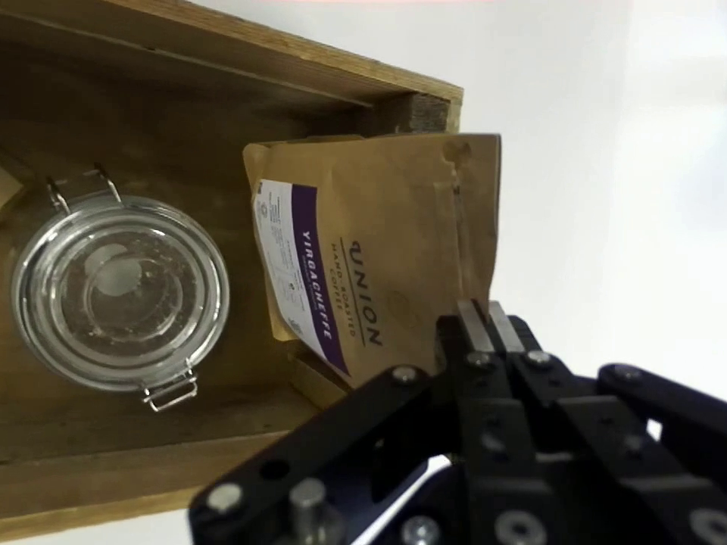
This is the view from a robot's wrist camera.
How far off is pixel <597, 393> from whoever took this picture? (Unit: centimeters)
11.6cm
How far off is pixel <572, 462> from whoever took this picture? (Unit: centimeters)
9.2cm
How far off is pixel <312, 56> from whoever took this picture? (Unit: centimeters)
24.8cm
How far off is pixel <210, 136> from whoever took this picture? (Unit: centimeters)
36.0cm
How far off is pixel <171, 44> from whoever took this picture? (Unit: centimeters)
24.6cm
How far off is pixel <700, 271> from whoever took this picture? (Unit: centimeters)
69.6cm
